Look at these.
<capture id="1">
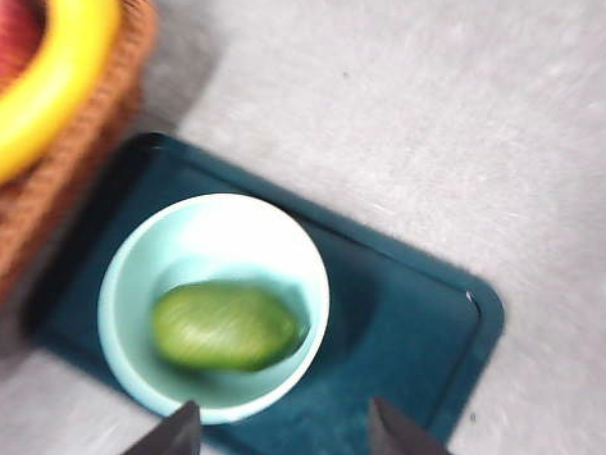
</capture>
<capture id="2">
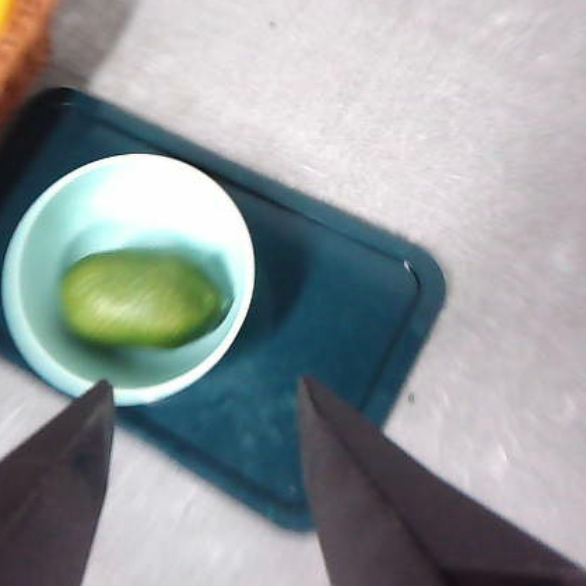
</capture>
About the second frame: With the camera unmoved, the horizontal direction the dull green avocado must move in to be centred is right.
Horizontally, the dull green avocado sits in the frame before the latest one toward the left.
